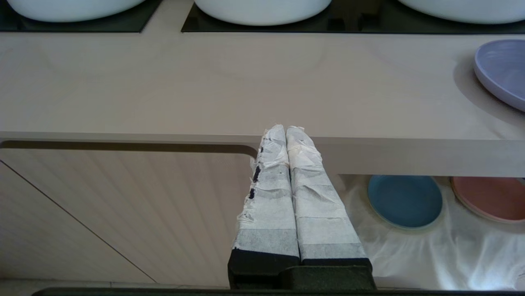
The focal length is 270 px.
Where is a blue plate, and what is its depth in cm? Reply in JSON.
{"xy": [404, 201], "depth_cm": 71.8}
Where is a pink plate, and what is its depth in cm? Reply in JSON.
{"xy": [488, 197], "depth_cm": 70.9}
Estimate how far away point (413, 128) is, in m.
0.340
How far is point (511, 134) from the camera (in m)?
0.333
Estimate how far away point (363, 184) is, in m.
0.762
